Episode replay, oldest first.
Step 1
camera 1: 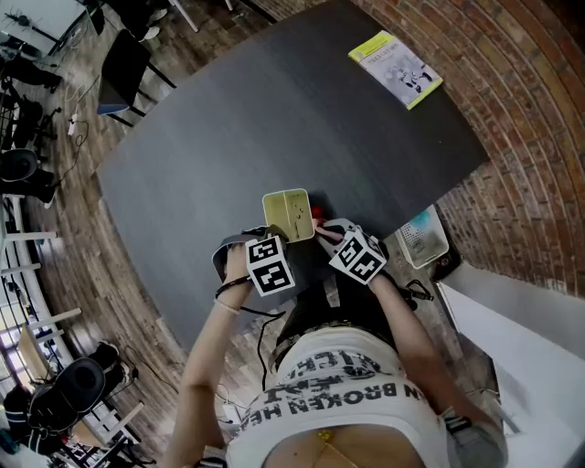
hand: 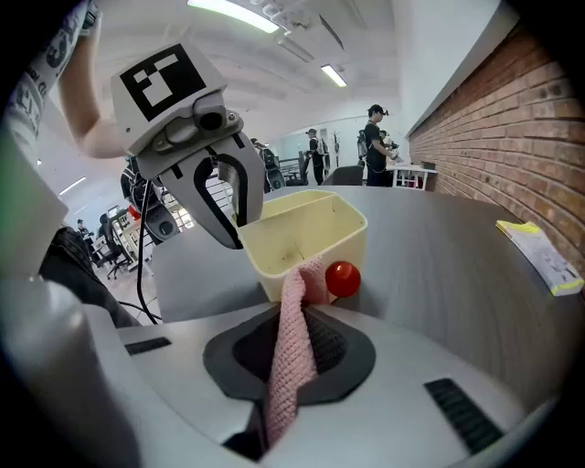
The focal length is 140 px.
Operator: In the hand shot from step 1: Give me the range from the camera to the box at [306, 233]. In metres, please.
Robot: 0.177 meters
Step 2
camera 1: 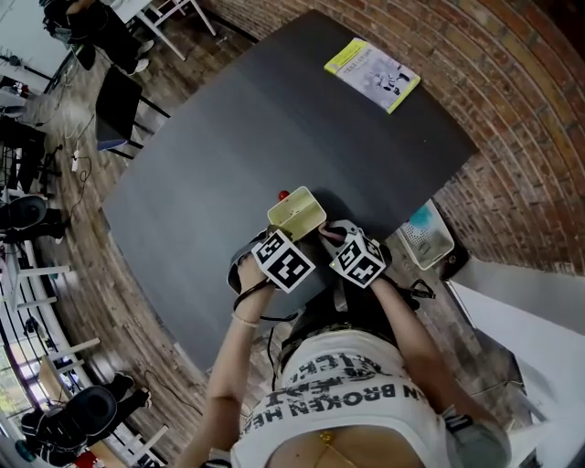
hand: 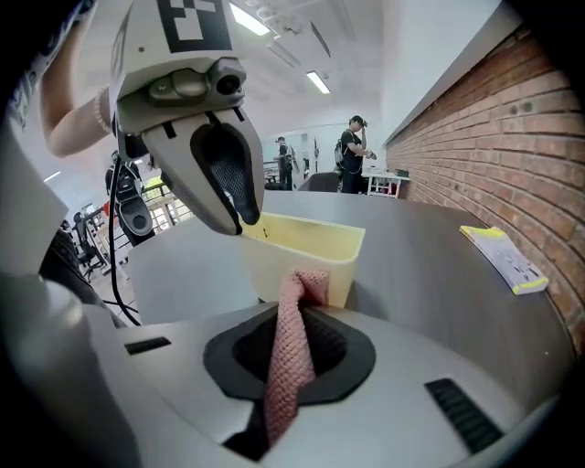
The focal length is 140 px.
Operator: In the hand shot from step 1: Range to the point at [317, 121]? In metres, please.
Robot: 4.188 meters
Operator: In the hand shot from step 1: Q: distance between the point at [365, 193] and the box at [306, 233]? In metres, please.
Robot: 0.461 meters
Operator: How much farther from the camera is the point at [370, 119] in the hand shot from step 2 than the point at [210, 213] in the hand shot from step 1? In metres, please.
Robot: 3.209 meters
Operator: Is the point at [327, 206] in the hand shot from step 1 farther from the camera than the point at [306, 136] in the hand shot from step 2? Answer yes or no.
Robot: no
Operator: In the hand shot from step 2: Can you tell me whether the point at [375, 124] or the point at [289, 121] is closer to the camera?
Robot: the point at [375, 124]
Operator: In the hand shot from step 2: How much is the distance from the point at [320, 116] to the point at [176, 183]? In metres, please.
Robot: 5.603 meters
